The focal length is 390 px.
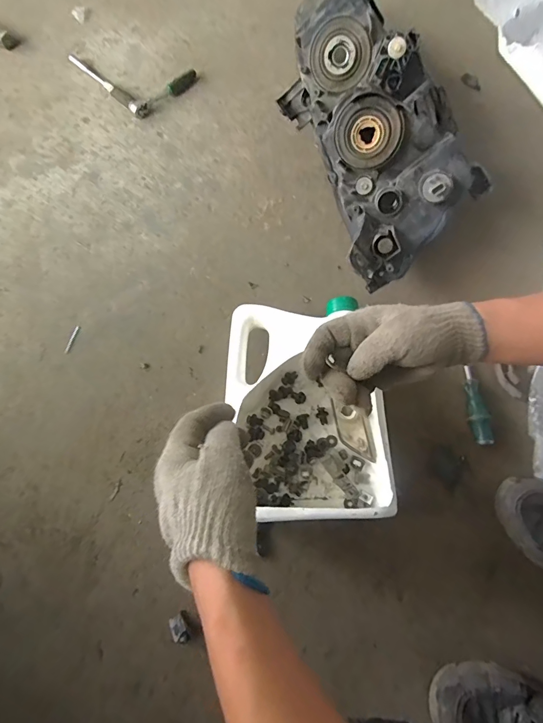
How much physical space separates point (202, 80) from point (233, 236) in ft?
1.14

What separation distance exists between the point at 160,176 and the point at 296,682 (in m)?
0.74

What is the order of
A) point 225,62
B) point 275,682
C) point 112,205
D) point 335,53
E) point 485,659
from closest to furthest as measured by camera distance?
point 275,682, point 485,659, point 335,53, point 112,205, point 225,62

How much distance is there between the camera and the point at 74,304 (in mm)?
644

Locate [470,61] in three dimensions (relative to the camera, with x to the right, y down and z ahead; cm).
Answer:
(42.0, -63.4, 82.3)

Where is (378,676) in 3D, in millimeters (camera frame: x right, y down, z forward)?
(135, 400, 494)

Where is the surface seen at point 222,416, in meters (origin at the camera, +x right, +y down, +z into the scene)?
(-0.042, 0.047, 0.334)

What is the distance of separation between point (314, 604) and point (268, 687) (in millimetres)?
357

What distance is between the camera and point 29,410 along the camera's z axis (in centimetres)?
59.9

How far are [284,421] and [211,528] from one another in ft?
1.13

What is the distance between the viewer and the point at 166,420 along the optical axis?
59.3 cm

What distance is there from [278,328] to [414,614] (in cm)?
42.8

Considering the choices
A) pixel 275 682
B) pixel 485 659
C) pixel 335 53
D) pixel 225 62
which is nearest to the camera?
pixel 275 682

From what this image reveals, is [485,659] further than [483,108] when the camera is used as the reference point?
No

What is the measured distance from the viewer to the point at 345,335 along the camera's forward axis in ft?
1.17

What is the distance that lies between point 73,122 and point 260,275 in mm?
487

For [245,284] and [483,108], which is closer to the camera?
[245,284]

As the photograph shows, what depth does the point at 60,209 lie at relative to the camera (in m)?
0.69

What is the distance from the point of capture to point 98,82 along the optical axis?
0.76 meters

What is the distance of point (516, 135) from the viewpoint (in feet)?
2.35

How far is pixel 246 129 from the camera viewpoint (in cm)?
73.9

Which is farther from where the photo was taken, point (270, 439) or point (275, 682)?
point (270, 439)

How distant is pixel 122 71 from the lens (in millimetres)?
775
